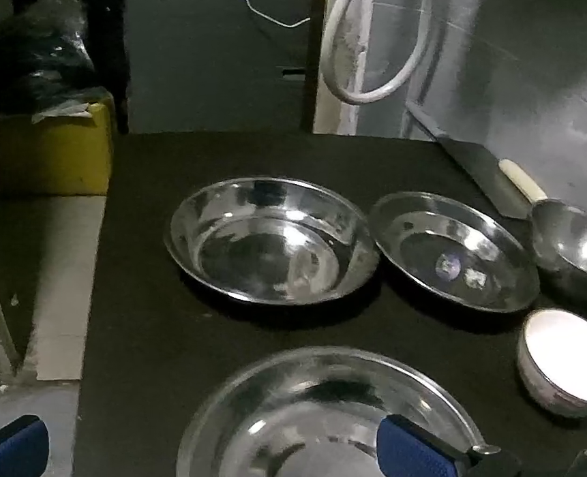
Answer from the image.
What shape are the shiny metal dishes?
The shiny metal dishes are round.
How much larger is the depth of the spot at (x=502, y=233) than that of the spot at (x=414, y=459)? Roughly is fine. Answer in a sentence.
The difference in camera distance, the spot at (x=502, y=233) minus the spot at (x=414, y=459), is 340 millimeters.
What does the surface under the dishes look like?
The dishes sit on a dark, flat tabletop.
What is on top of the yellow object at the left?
A dark, shiny plastic bag appears to be on top of the yellow object.
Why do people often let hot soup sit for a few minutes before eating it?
So it cools down
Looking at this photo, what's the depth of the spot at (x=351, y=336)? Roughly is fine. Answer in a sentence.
The distance between the camera and the spot at (x=351, y=336) comes out to 353 millimeters.
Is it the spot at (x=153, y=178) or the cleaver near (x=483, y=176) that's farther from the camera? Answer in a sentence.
Of the pair the spot at (x=153, y=178) and the cleaver near (x=483, y=176), the one farther out is the cleaver near (x=483, y=176).
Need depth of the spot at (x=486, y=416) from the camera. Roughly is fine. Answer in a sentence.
The spot at (x=486, y=416) lies at roughly 310 millimeters from the camera.
